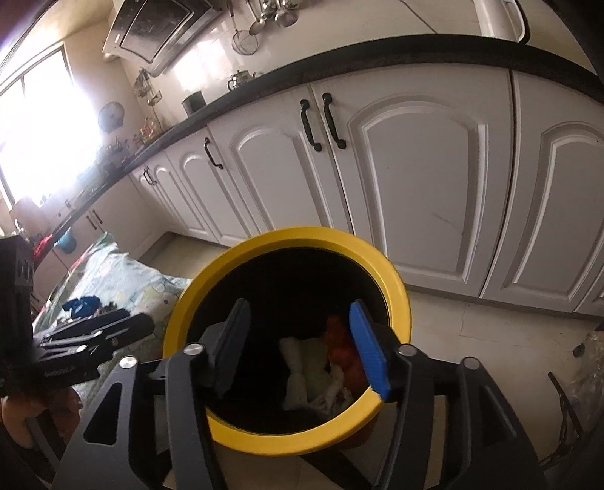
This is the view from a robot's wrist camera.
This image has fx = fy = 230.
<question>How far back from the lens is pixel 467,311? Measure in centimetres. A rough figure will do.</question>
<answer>55 centimetres.</answer>
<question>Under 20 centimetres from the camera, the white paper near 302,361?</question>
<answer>No.</answer>
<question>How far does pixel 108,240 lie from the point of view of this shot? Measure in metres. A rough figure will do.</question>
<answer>0.55 metres.</answer>
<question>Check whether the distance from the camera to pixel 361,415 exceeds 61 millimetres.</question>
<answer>Yes.</answer>
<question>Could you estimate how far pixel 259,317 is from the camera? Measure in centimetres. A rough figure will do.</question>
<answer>36 centimetres.</answer>
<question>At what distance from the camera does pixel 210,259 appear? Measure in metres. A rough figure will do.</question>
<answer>1.29 metres.</answer>
